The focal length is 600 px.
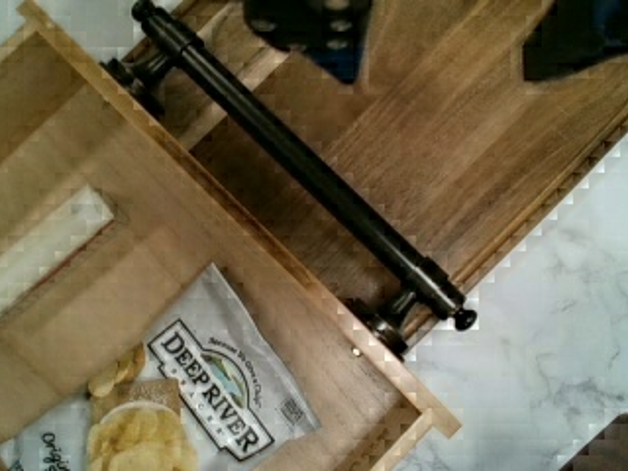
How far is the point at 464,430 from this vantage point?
0.44 meters

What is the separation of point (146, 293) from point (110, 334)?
0.124 ft

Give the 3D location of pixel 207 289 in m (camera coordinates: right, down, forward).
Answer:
(-0.074, 0.037, 0.420)

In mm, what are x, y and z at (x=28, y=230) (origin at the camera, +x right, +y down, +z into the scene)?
(-193, -3, 415)

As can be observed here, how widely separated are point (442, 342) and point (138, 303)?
0.737ft

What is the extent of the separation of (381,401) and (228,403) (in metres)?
0.10

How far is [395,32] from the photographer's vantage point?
46.9cm

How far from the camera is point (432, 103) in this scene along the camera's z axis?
18.15 inches

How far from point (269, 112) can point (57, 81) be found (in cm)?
15.7

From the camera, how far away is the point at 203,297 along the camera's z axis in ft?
1.37

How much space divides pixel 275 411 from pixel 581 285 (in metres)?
0.24

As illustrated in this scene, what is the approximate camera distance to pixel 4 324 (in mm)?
438

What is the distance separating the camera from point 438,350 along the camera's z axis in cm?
45.2

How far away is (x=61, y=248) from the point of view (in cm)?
41.1

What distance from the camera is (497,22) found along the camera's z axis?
1.528 feet

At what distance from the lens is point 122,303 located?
437mm

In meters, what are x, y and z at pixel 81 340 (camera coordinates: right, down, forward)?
(-0.165, 0.075, 0.435)

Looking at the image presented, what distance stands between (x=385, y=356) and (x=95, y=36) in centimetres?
33.8
